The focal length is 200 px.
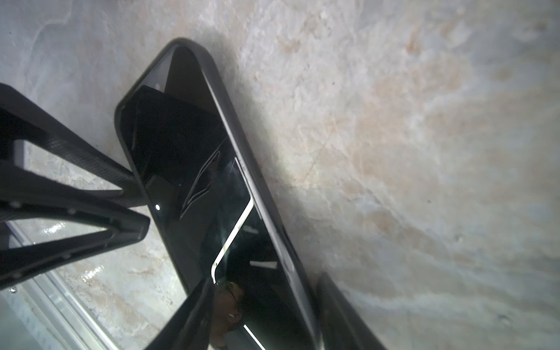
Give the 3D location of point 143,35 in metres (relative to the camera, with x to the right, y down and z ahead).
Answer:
(-0.065, -0.071, 0.106)

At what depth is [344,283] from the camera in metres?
0.092

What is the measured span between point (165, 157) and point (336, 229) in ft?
0.293

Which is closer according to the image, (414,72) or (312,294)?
(414,72)

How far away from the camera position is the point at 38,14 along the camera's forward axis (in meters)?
0.132

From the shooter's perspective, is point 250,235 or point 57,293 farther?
point 57,293

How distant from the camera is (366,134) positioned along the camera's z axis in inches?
3.05

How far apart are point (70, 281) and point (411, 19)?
0.305 m

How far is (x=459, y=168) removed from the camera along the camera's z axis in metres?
0.069

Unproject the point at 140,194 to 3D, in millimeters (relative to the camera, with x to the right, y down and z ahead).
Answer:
(-77, 11, 121)

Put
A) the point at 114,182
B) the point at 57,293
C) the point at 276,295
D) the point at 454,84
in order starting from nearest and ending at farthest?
the point at 454,84
the point at 276,295
the point at 114,182
the point at 57,293

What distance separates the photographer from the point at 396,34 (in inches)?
2.69

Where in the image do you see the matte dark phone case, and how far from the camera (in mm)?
(252,174), 85 mm

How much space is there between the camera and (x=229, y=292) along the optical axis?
99 millimetres

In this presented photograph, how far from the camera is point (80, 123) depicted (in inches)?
5.47

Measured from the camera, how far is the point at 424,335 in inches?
3.31

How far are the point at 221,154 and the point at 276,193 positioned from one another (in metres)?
0.031
